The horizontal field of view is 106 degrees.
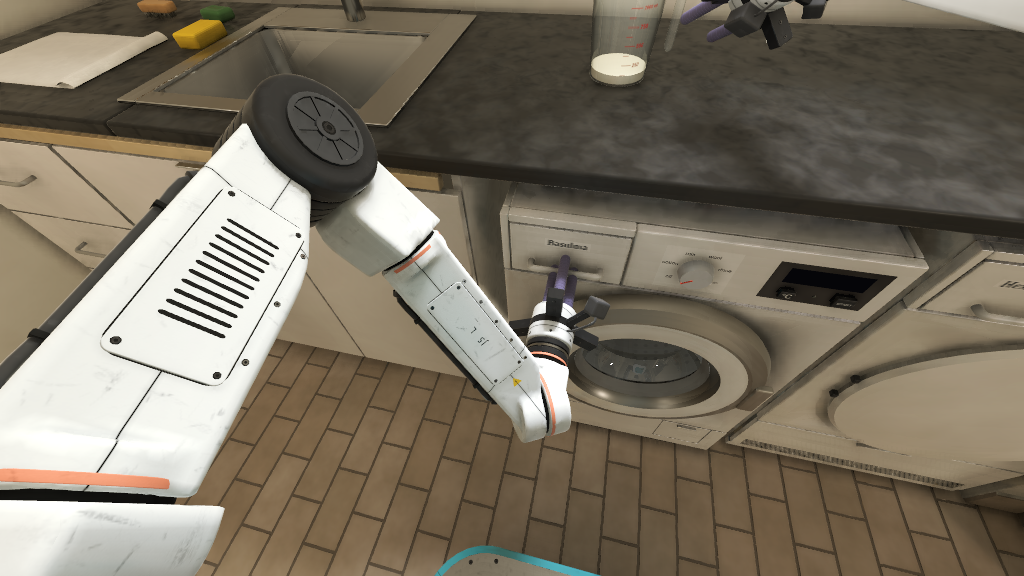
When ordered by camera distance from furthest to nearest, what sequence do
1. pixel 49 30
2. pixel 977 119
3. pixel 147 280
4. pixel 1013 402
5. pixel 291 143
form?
pixel 49 30
pixel 1013 402
pixel 977 119
pixel 291 143
pixel 147 280

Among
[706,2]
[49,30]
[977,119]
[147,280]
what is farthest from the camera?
[49,30]

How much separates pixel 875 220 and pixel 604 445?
93.1 centimetres

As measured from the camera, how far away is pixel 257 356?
0.783 feet

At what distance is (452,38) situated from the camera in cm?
84.2

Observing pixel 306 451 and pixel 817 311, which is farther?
pixel 306 451

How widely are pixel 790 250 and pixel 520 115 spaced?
0.457 metres

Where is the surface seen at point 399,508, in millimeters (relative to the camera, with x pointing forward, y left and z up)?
(1114, 325, -638)

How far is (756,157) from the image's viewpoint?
1.792 ft

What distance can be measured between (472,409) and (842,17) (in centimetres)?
137.5

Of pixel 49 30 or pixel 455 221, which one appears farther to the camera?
pixel 49 30

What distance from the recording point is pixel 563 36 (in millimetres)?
847

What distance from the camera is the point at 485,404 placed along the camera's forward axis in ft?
4.255

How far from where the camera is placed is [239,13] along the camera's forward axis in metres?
1.027

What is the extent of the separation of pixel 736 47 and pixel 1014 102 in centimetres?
42.8

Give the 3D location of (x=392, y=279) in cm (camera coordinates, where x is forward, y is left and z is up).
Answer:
(39.1, 12.1, 0.9)

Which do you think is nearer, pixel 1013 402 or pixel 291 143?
pixel 291 143

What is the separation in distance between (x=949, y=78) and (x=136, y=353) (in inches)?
44.51

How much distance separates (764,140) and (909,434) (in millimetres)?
764

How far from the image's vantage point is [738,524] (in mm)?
1060

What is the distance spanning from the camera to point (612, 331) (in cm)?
71.4

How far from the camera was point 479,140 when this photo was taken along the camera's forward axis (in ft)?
1.969

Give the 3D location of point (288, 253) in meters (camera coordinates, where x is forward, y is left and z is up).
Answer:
(0.273, 0.158, 0.024)
